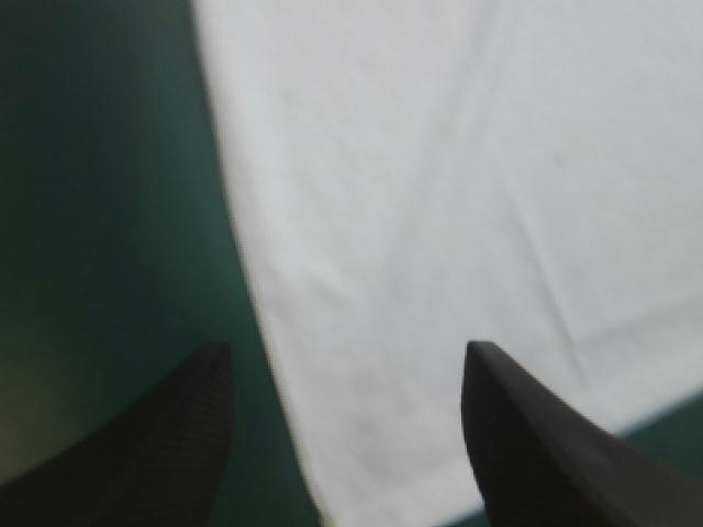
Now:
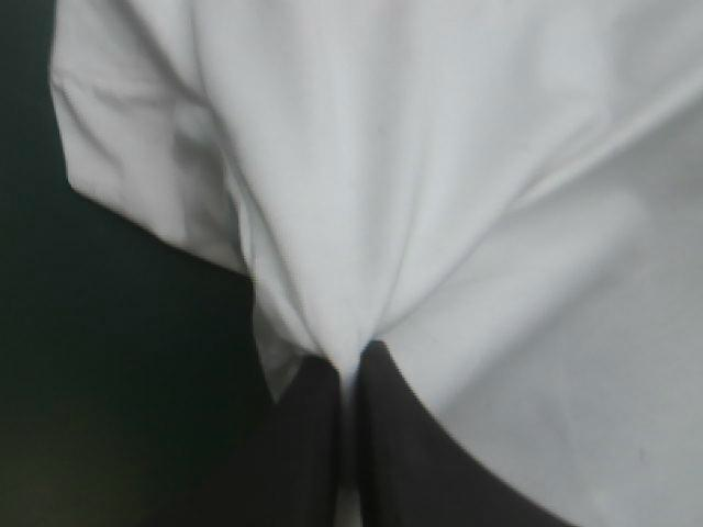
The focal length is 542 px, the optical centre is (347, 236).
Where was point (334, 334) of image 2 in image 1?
moved
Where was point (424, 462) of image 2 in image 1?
on the gripper
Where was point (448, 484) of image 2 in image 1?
on the gripper
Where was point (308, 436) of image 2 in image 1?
on the gripper
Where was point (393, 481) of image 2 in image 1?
on the gripper
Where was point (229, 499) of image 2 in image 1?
on the gripper
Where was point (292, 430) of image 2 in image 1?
on the gripper
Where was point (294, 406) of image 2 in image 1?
on the gripper
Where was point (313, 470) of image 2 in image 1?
on the gripper
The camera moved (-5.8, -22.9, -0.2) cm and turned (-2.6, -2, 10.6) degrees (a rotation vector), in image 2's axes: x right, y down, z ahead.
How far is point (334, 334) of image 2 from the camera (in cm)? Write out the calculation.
Same point in image 1: it moved, so can't triangulate
Depth by eye ≈ 11.7 cm
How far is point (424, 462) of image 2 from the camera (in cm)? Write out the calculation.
Same point in image 1: it moves with the camera, so can't triangulate
Depth by eye ≈ 7.2 cm
